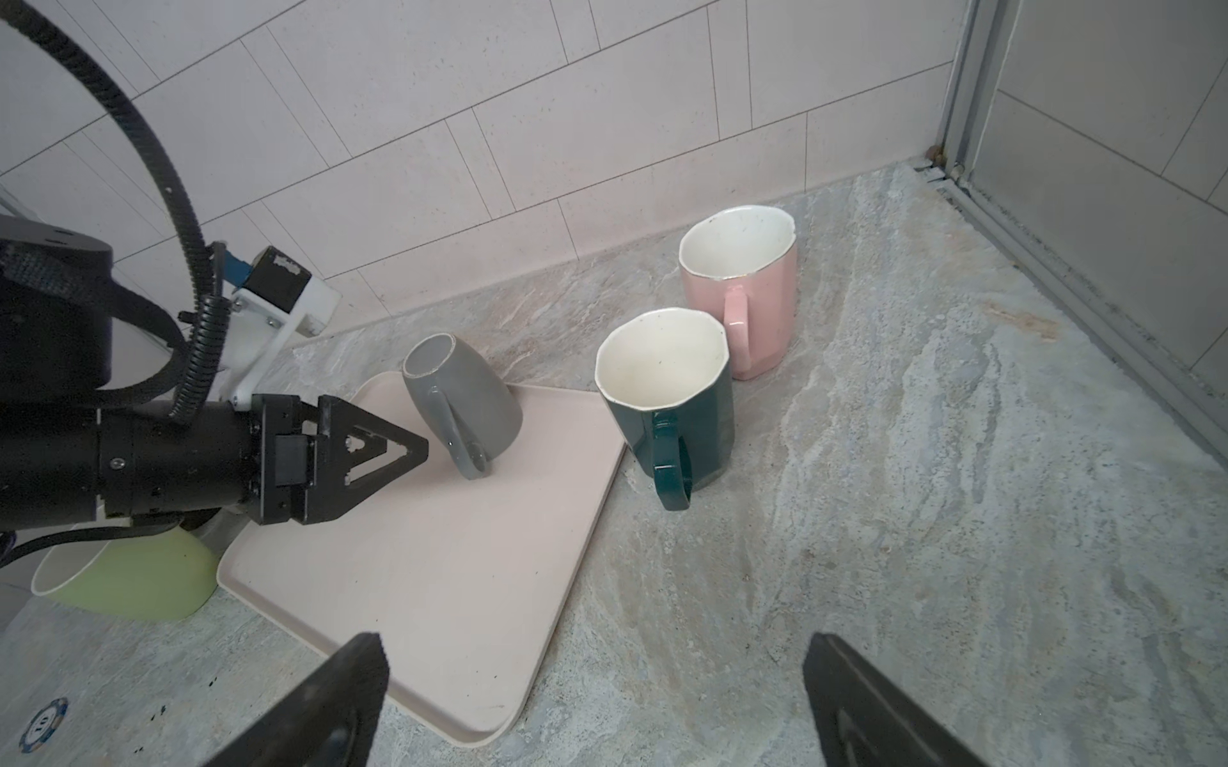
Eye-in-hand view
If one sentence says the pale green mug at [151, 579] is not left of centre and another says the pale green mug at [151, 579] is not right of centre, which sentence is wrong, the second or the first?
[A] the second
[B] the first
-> [B]
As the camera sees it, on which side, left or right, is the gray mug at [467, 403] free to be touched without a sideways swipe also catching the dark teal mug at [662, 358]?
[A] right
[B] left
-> [B]
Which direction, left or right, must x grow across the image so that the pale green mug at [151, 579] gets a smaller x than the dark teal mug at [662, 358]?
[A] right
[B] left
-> [A]
